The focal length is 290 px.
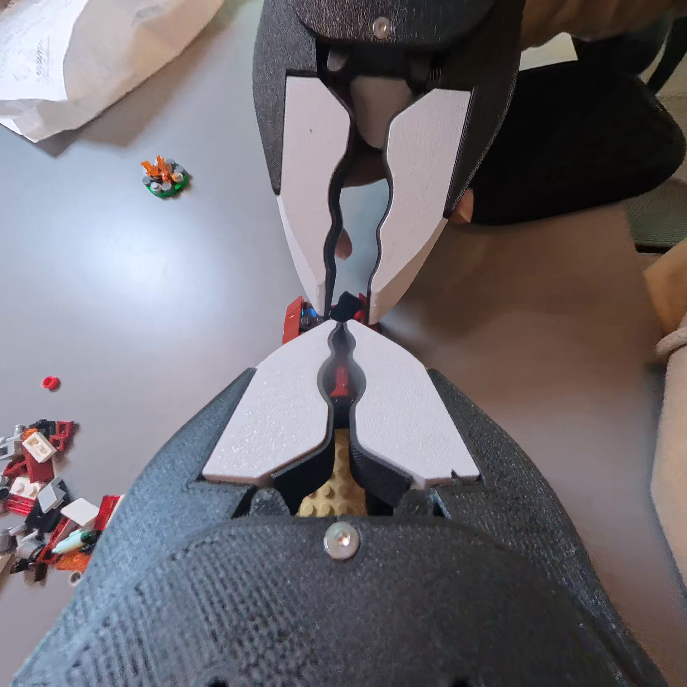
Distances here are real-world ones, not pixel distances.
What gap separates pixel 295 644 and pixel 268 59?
16.4cm

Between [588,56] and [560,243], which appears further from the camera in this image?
[588,56]

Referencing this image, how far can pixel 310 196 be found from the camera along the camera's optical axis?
0.12m

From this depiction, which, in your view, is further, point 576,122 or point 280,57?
point 576,122

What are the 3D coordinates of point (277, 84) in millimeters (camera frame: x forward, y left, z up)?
(110, 25, 99)

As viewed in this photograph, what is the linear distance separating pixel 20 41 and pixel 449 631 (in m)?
0.44

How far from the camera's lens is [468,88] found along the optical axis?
0.10 meters

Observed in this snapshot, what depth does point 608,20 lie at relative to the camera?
7.28 inches

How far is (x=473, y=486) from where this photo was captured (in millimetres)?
63

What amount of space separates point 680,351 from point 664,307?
2.37 inches

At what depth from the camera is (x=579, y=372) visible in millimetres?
172

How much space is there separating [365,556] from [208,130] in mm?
319

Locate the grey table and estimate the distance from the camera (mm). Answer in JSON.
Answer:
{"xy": [156, 282], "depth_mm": 203}

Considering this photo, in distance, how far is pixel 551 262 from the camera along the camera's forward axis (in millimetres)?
196

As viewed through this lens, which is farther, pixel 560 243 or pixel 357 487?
pixel 560 243

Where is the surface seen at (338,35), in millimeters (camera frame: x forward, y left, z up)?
(99, 2, 106)

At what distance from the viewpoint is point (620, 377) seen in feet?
0.56

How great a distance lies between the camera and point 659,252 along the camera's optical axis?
293 mm
